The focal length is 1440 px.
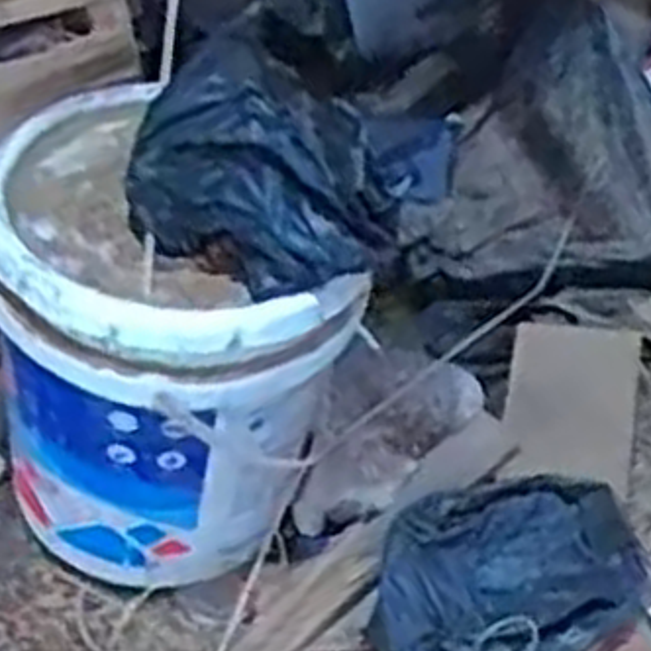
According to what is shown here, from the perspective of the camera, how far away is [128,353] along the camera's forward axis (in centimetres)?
101.5

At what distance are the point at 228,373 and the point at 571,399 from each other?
386mm

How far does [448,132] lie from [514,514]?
0.355 meters

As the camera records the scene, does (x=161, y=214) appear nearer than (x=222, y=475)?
Yes

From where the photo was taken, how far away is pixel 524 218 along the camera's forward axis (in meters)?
1.522

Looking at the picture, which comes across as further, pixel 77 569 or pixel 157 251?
pixel 77 569

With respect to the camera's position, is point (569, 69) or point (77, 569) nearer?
point (77, 569)

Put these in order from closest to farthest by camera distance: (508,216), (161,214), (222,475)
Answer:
(161,214)
(222,475)
(508,216)

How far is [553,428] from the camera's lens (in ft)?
4.212

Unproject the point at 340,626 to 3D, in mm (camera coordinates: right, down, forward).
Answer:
(13, 257, 1220)

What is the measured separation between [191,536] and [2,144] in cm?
35.3

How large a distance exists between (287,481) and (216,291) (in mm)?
230

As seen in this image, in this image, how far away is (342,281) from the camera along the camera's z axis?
104.6 cm

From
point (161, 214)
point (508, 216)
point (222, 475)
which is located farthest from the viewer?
point (508, 216)

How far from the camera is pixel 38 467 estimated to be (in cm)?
120.2

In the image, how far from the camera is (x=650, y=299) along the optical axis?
1.510m

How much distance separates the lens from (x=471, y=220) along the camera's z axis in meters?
1.511

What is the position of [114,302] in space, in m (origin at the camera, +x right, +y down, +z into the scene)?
(-0.147, -0.015, 1.014)

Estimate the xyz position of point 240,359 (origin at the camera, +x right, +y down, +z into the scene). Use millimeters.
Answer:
(-61, 25, 1038)

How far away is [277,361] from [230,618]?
29.5 cm

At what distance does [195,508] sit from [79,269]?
0.785 feet

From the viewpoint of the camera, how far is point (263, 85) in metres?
1.039

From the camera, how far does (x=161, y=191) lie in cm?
104.1
